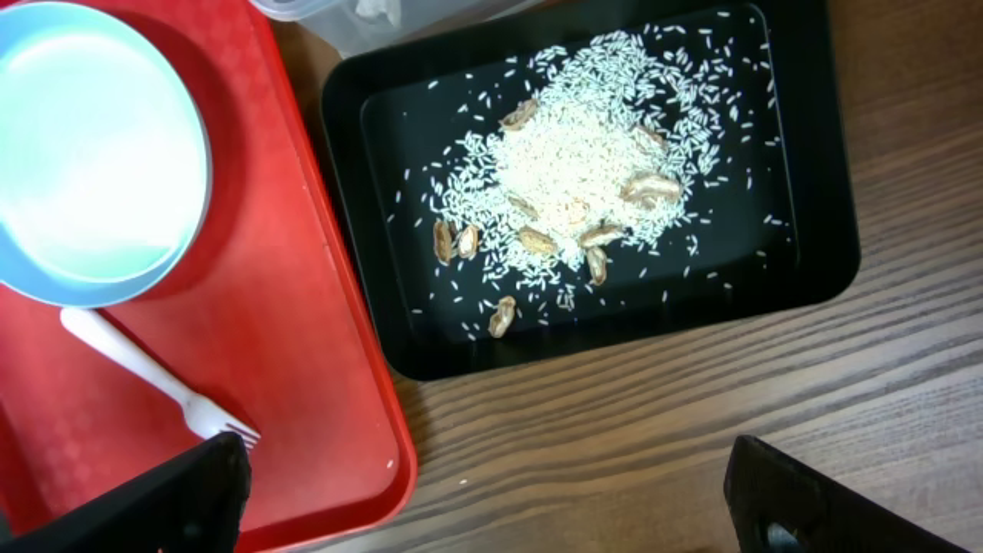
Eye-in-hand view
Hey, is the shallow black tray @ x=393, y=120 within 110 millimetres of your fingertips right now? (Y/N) N.
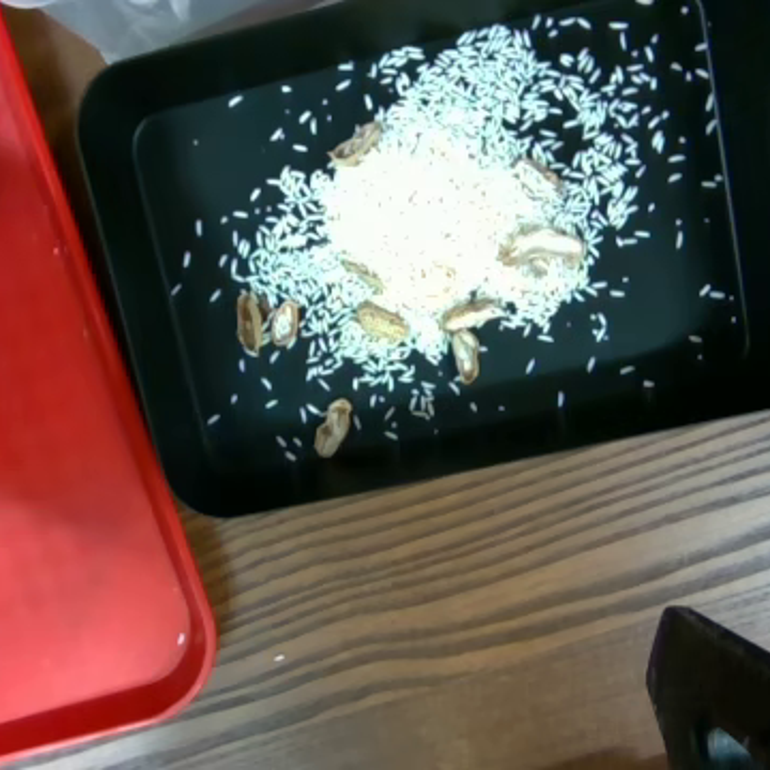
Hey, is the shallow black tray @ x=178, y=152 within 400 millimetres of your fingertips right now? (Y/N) Y.
